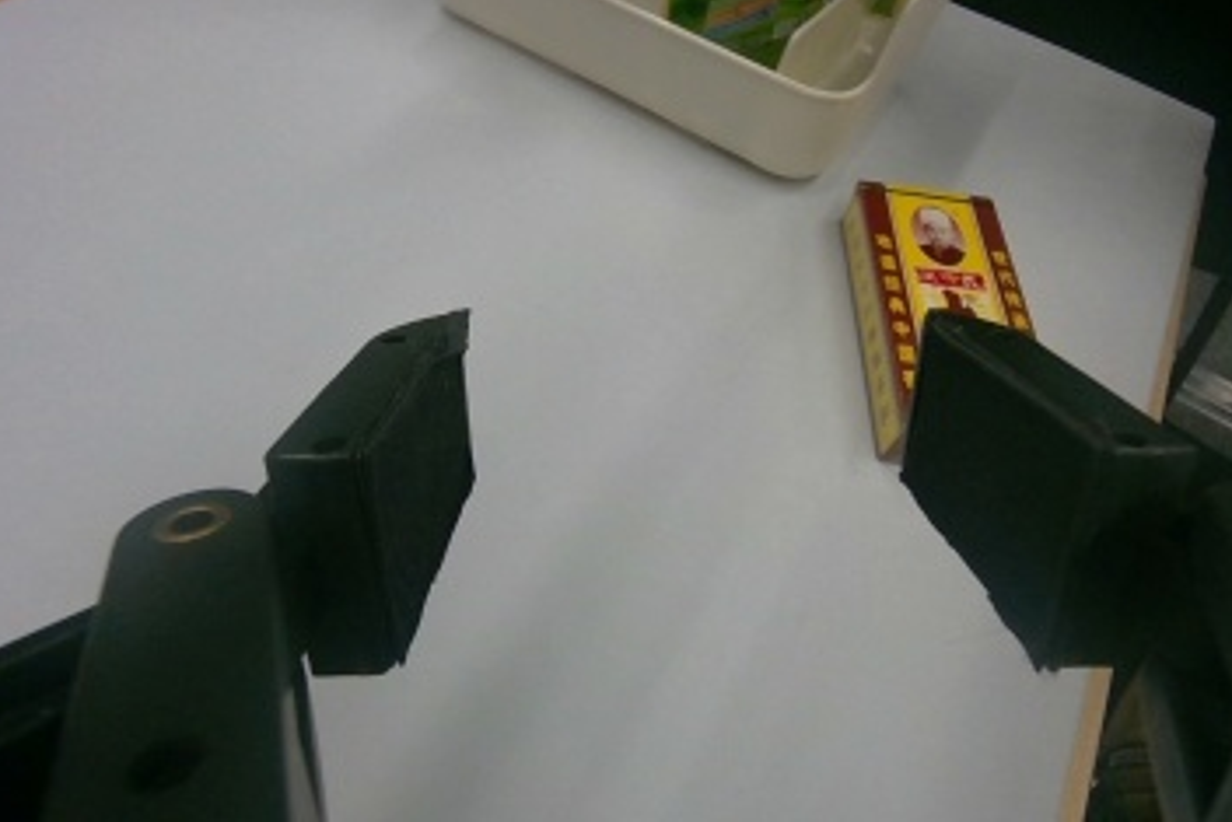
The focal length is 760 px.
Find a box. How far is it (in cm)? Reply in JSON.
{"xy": [932, 264], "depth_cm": 29.0}
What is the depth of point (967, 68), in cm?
41.8
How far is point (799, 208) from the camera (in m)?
0.33
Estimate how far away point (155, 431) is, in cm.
23.1
